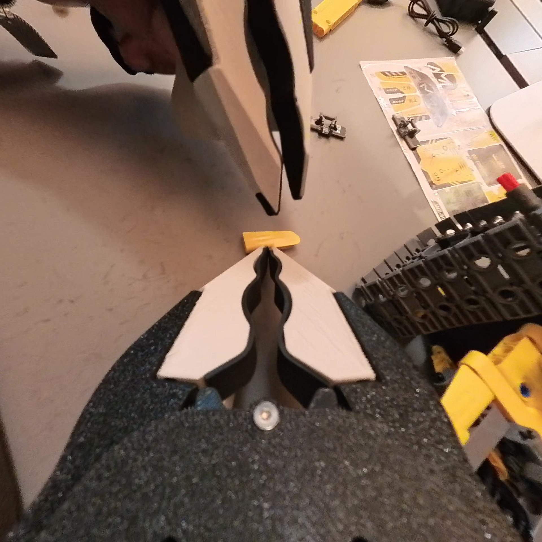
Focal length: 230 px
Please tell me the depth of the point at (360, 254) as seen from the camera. Maybe 174 mm.
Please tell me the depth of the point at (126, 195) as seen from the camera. Maybe 152 mm.
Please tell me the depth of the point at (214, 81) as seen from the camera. Maybe 84 mm.
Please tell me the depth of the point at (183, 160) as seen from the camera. Maybe 167 mm.
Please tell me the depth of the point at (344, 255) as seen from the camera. Maybe 171 mm.
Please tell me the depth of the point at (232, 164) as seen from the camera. Maybe 173 mm.
